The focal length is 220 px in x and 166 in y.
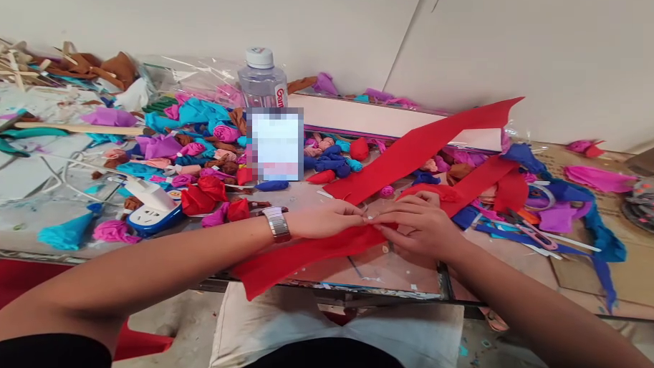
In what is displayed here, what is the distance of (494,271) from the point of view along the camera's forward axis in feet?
0.864

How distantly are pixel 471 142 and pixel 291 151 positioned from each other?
40.9cm

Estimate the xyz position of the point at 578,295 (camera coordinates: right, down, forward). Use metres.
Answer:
(0.416, 0.243, 0.333)

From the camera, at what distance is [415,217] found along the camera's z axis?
11.06 inches

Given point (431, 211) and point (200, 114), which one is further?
point (200, 114)

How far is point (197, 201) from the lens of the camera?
0.349 m

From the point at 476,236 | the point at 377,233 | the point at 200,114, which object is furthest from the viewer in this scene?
the point at 200,114

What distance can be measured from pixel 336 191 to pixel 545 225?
1.334 feet

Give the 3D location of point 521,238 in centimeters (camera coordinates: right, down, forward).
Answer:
(36.3, 13.5, 40.3)

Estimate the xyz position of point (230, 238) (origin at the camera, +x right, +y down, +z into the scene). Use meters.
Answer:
(-0.114, 0.085, 0.252)

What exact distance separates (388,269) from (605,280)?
387 mm

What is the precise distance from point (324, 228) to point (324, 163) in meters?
0.205

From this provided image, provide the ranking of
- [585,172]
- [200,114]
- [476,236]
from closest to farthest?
[476,236]
[200,114]
[585,172]

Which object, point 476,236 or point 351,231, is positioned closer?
point 351,231

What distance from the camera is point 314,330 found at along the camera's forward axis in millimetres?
407

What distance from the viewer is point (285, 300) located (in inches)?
17.71

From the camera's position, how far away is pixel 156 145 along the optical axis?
0.420 metres

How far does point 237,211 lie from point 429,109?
1.763 feet

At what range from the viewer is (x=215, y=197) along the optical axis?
369 mm

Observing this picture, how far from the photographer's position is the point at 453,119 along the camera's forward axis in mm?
496

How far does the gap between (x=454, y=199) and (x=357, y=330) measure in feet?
1.401

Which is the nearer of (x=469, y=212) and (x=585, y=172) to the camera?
(x=469, y=212)

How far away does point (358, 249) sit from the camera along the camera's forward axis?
295 mm
